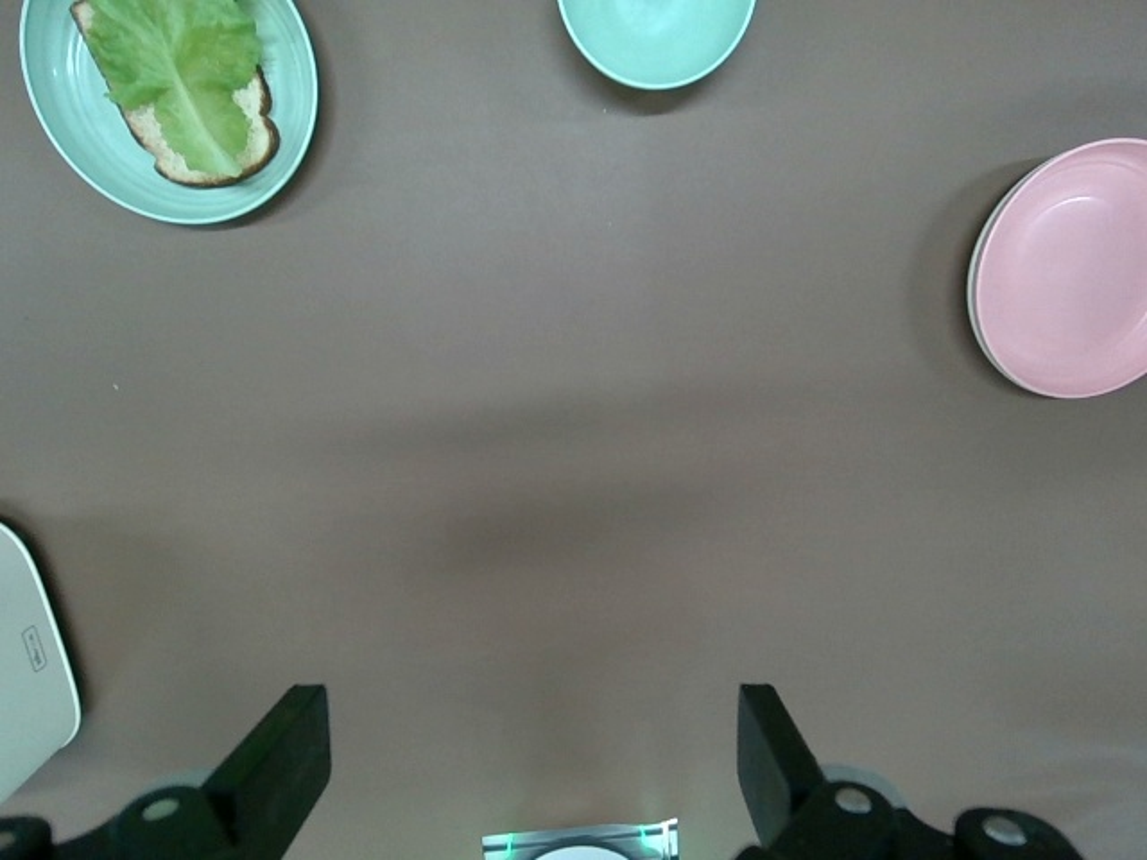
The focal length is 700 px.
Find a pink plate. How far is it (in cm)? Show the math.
Position in the image: (1074, 269)
Edges: (1057, 156), (1057, 398)
Span in the image = 398 - 156 = 242 px
True span ~ 19.0 cm
Depth = focal length * true span / span in the image = 700 * 19.0 / 242 = 55.0 cm
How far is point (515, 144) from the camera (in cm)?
52.4
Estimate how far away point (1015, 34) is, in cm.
51.9
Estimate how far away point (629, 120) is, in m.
0.523
